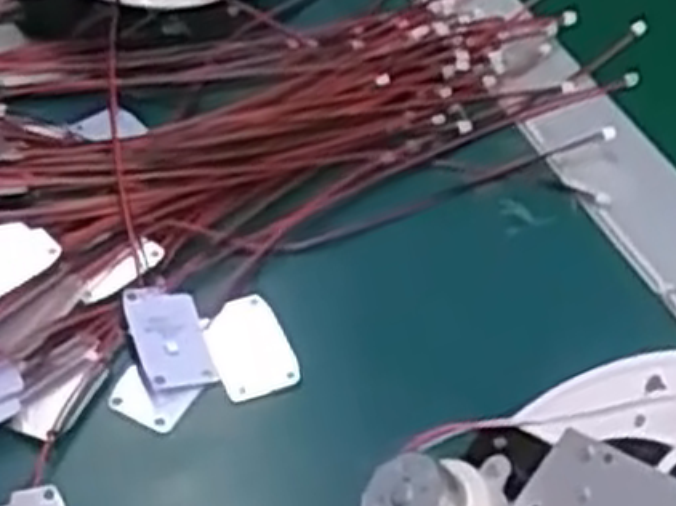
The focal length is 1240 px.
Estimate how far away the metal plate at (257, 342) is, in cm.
41.9
